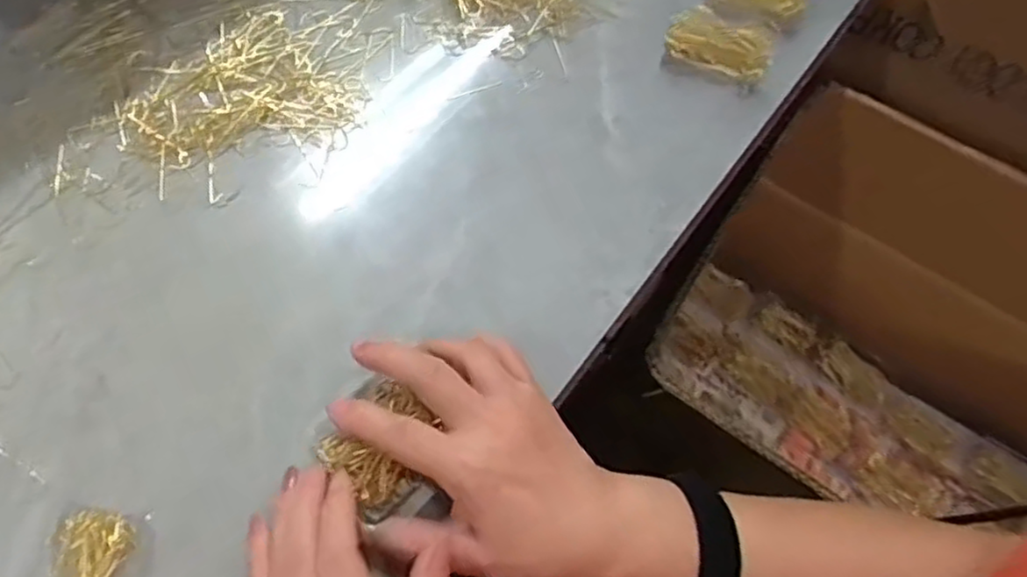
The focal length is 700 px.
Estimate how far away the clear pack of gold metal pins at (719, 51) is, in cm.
51.5
